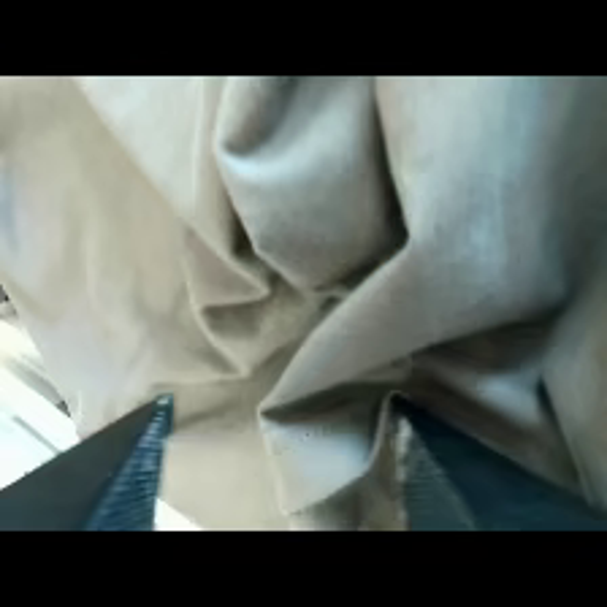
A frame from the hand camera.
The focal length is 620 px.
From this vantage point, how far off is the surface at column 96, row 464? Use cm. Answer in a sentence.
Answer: Its depth is about 12.2 cm.
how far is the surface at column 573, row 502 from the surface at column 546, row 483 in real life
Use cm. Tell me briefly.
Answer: Roughly 0.8 cm.
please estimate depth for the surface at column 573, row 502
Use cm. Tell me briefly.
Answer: Looks like 10.4 cm.
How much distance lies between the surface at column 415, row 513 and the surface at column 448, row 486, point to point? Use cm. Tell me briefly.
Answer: roughly 2.8 cm
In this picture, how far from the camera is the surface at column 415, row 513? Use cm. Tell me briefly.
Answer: Looks like 14.4 cm.
